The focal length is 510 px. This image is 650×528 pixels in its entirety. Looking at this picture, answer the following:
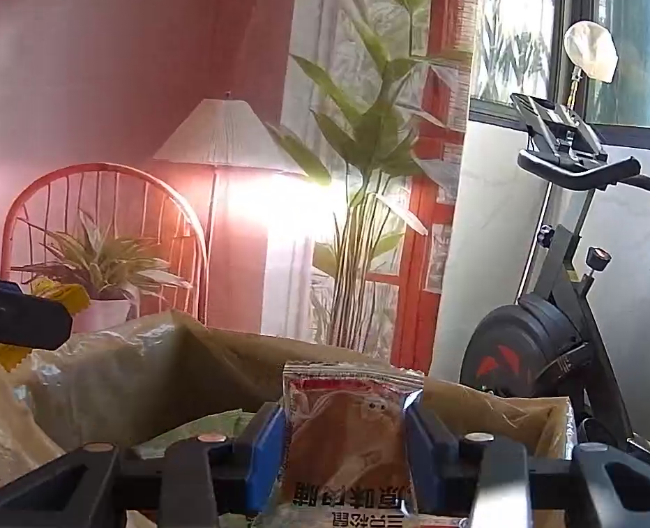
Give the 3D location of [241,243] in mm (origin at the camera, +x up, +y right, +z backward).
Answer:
(39, -155, -961)

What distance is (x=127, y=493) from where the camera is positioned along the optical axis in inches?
3.23

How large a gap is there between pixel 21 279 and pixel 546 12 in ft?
5.586

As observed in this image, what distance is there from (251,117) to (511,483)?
89.8cm

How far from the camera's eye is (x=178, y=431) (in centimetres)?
35.4

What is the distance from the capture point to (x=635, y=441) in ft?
2.743

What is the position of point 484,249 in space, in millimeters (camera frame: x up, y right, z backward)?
(44, 454, -1442)

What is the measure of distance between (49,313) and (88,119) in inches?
31.11

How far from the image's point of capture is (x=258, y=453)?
0.325 feet

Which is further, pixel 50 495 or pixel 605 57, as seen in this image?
pixel 605 57

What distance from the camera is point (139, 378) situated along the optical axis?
35.1 centimetres

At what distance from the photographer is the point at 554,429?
263mm

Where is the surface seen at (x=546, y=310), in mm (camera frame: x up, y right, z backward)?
(-102, 507, -1118)

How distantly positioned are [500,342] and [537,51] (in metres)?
0.985

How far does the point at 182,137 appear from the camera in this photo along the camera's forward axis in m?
0.881

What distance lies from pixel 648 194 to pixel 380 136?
0.726 metres

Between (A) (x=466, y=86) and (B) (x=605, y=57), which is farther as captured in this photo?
(B) (x=605, y=57)

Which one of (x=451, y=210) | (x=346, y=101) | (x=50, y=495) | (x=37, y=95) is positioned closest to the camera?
(x=50, y=495)

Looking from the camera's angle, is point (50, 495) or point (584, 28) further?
point (584, 28)

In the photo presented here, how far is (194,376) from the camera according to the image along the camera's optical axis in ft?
1.262

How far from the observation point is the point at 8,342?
14.4 cm

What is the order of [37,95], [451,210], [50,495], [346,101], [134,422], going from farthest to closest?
[451,210] → [346,101] → [37,95] → [134,422] → [50,495]

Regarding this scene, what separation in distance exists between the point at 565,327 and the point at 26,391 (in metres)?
1.058
